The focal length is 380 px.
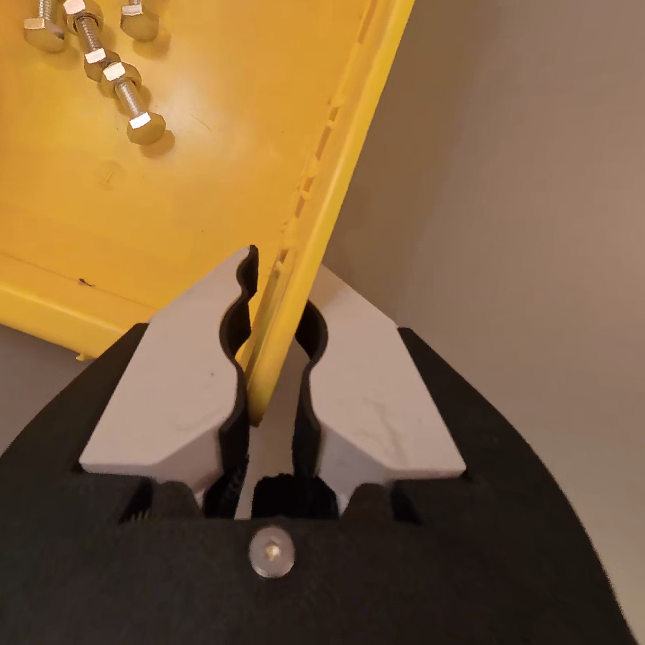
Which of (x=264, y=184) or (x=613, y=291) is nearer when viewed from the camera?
(x=264, y=184)

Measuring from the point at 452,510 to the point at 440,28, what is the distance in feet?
0.735

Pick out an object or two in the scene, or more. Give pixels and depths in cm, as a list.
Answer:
- bin (377, 79): 9.7 cm

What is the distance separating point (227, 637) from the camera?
0.045 meters

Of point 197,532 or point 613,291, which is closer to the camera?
point 197,532

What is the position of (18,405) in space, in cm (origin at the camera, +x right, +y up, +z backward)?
(-15.6, -4.2, -17.8)

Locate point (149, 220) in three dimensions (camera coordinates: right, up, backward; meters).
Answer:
(-0.088, 0.052, -0.177)

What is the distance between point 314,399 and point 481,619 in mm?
39

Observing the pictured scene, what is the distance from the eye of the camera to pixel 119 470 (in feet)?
0.201

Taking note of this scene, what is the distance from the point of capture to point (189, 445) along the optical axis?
0.066m

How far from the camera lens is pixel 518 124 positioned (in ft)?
0.658

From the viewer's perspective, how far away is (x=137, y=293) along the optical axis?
0.589 feet

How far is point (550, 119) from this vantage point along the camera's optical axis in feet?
0.664

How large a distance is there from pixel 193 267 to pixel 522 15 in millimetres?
210

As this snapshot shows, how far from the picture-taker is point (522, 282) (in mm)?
206

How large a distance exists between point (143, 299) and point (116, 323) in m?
0.046

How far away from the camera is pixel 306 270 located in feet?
0.323
